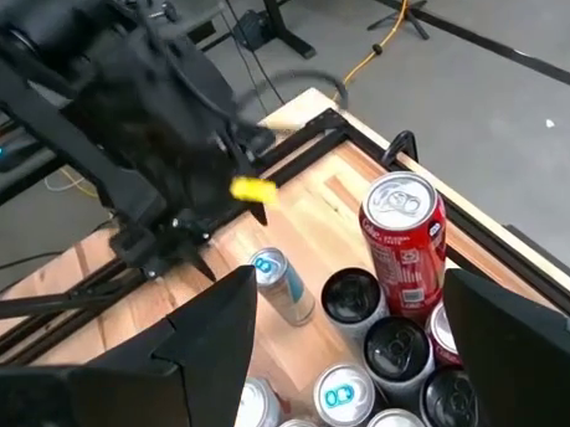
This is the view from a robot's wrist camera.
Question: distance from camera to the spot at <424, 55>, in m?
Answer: roughly 2.16 m

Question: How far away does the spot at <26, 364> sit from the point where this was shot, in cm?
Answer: roughly 69 cm

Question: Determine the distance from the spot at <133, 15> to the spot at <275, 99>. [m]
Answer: roughly 2.09 m

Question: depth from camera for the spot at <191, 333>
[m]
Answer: roughly 0.07 m

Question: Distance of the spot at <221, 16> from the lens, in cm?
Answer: roughly 95 cm

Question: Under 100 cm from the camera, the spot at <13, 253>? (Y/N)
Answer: N

